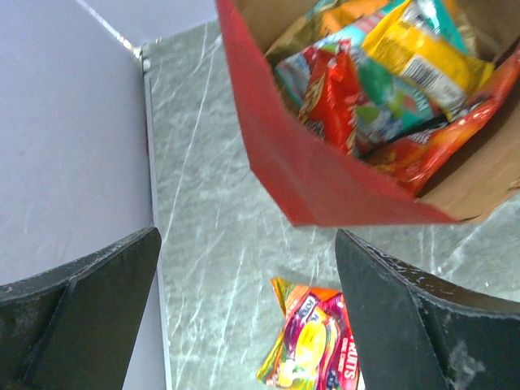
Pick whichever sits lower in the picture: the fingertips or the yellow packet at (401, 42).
the fingertips
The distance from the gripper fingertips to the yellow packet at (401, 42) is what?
0.238 metres
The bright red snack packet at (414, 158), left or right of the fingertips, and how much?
right: 0.128 metres
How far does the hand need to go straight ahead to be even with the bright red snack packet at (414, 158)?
0.116 metres
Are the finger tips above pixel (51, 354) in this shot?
yes
